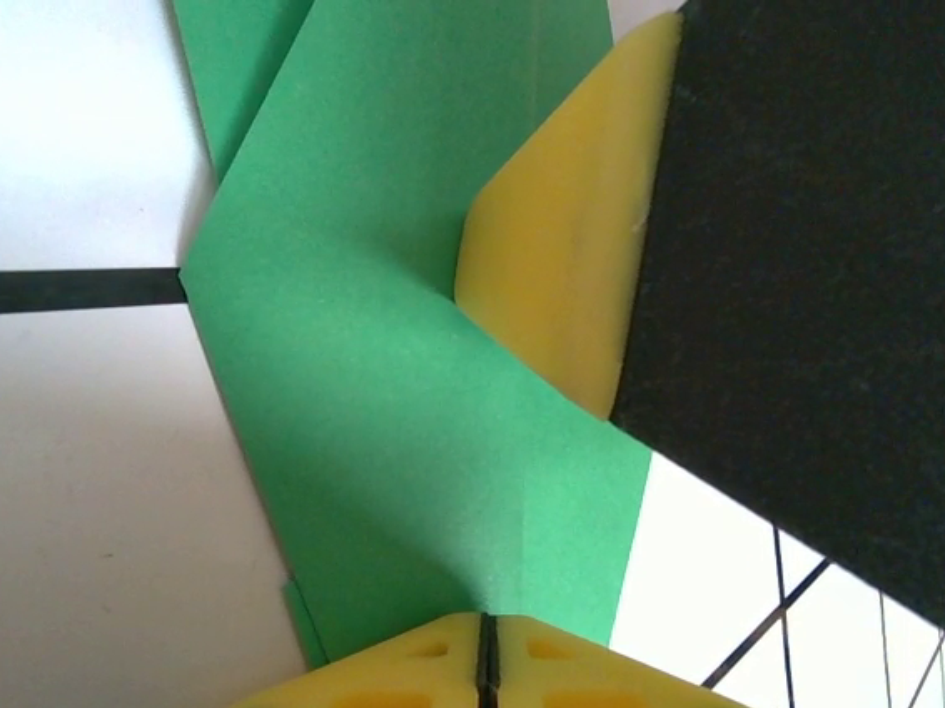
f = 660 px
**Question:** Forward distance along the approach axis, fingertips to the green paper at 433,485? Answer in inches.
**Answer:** 0.5 inches

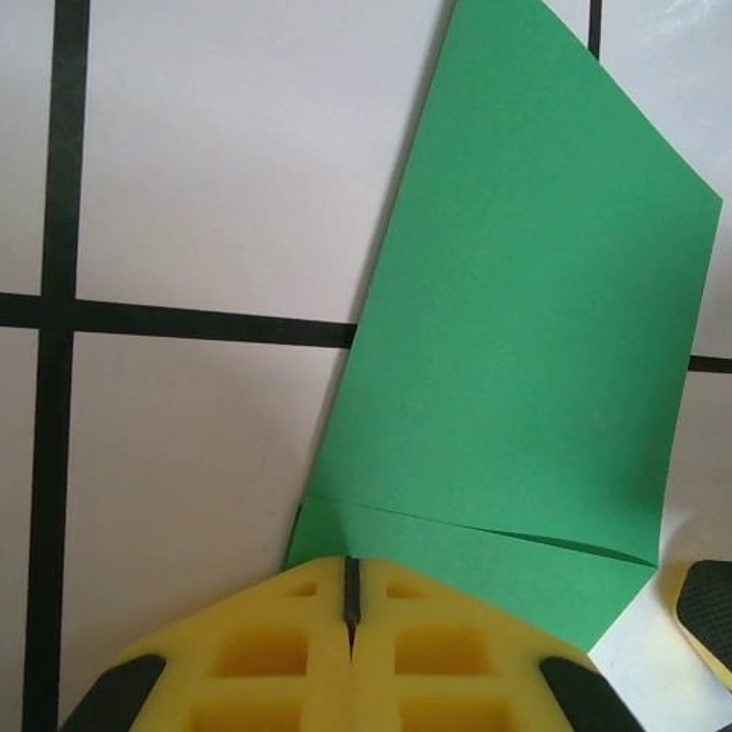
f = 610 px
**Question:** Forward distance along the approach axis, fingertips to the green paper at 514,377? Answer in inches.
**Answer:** 1.3 inches

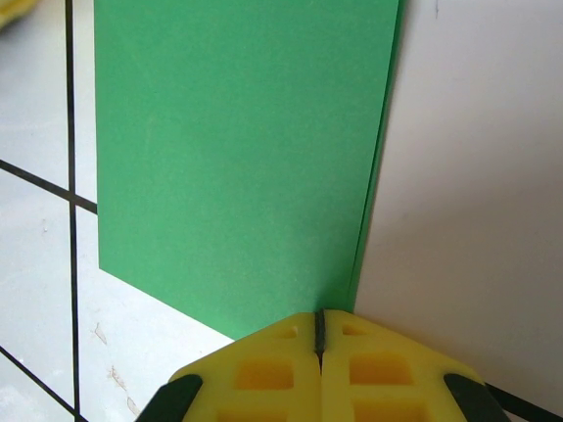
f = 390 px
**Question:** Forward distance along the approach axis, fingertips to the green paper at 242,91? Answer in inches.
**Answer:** 1.0 inches

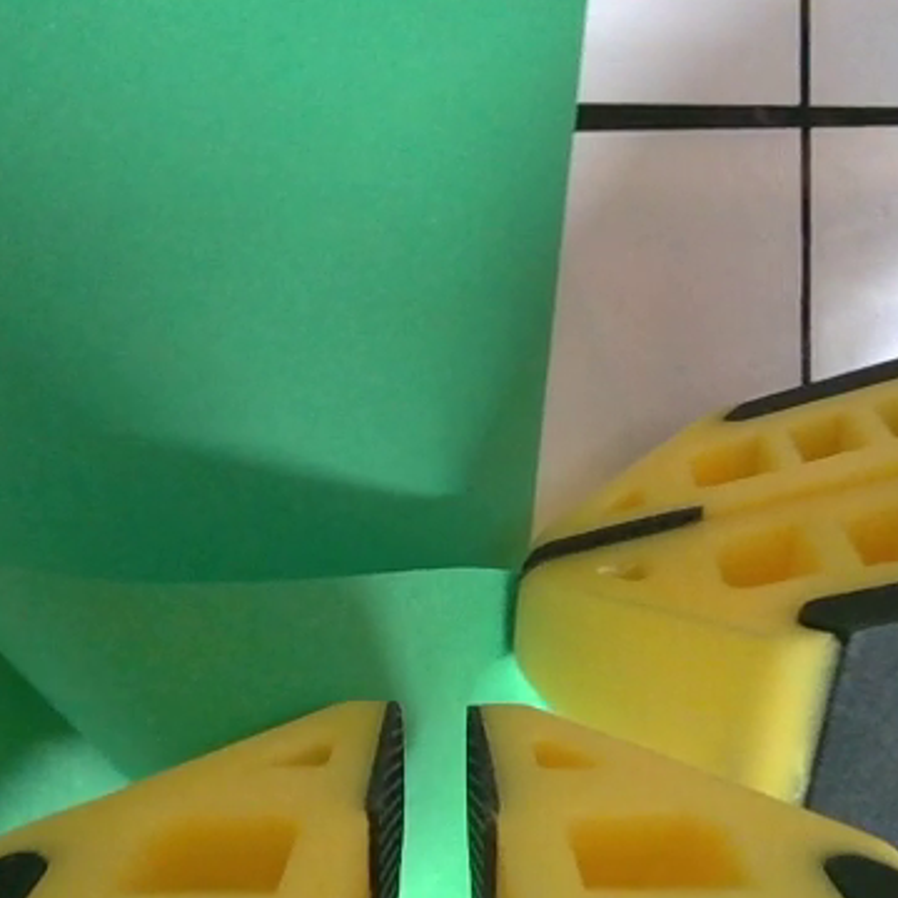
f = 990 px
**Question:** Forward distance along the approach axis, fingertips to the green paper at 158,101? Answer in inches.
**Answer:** 1.3 inches

